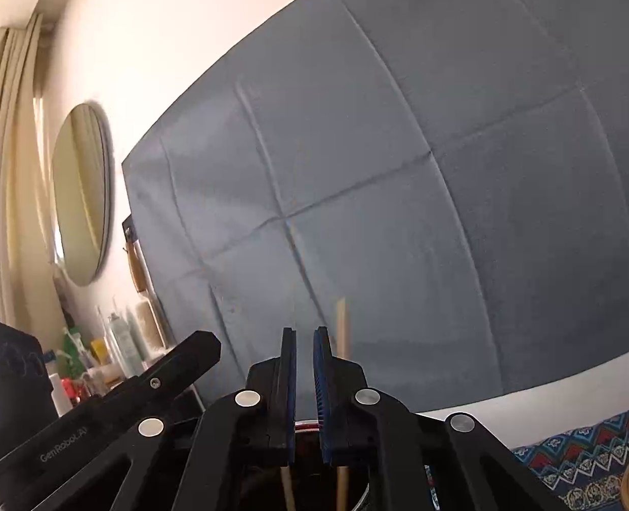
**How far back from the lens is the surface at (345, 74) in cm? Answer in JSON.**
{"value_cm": 34.2}

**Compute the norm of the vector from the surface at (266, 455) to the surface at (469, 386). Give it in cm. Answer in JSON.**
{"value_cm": 35.3}

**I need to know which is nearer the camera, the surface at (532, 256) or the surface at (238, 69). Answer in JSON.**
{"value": "surface at (532, 256)"}

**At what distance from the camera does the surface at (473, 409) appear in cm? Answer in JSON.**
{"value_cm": 32.7}

